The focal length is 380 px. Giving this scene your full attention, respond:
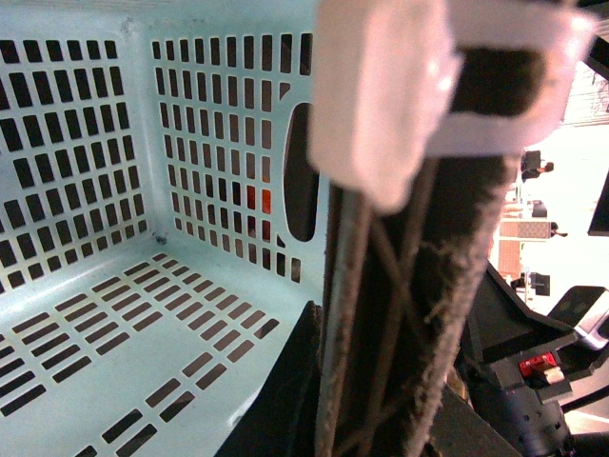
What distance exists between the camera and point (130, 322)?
303 mm

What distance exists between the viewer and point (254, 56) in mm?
255

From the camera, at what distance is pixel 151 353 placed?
280 mm

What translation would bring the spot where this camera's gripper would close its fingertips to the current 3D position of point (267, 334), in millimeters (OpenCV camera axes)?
(-37, 59, 199)

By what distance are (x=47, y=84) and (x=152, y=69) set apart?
0.250ft

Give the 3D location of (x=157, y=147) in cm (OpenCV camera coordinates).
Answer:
(-13.2, -7.7, 34.1)

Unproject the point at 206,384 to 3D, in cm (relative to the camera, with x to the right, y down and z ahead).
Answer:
(-6.8, 10.5, 26.4)

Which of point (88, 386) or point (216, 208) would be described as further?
point (216, 208)

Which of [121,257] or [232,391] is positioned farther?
[121,257]

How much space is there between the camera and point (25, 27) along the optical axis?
0.795ft

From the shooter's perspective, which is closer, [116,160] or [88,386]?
[88,386]

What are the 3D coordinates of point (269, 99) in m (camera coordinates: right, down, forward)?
(-0.024, -0.092, 0.262)

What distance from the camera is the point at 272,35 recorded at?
243mm

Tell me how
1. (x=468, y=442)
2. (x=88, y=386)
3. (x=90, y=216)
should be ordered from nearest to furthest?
(x=468, y=442)
(x=88, y=386)
(x=90, y=216)

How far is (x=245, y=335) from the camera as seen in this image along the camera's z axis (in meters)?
0.299

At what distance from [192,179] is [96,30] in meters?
0.129

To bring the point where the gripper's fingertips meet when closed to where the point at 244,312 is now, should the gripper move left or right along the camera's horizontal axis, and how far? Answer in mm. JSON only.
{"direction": "left", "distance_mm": 59}

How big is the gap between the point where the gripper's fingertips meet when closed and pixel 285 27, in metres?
0.203

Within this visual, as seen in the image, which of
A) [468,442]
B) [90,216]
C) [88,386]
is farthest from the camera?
[90,216]

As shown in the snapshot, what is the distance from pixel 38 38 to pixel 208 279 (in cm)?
21.6

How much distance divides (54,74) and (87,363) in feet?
0.676

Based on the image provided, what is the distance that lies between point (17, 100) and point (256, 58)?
0.164 meters

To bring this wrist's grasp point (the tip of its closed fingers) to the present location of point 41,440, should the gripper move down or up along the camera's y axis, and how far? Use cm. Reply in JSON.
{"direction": "down", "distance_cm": 10.3}

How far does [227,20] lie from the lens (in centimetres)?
25.3

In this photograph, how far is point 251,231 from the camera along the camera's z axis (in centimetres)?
32.1

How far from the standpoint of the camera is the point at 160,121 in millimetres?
327

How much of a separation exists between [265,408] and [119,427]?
0.220 metres
